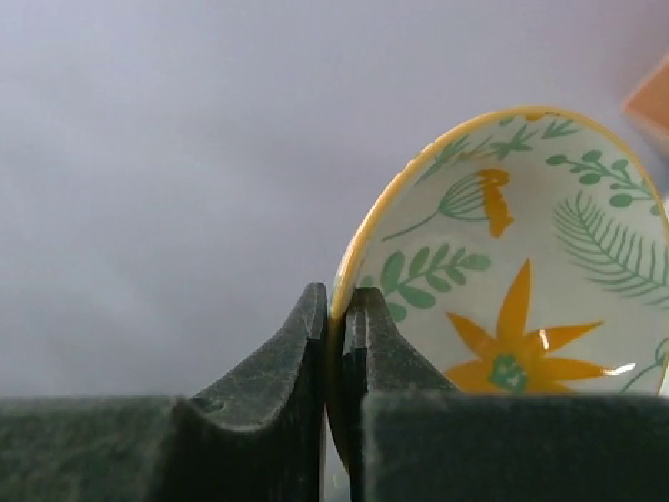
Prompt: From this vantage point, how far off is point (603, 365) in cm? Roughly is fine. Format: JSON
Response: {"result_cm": 18}

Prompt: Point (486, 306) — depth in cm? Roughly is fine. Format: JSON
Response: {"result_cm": 19}

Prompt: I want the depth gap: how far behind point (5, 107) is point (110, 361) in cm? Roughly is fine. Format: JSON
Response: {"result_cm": 15}

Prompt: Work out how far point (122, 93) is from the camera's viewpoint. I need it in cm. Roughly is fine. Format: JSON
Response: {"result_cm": 50}

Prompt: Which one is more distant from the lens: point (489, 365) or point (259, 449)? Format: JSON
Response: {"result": "point (489, 365)"}

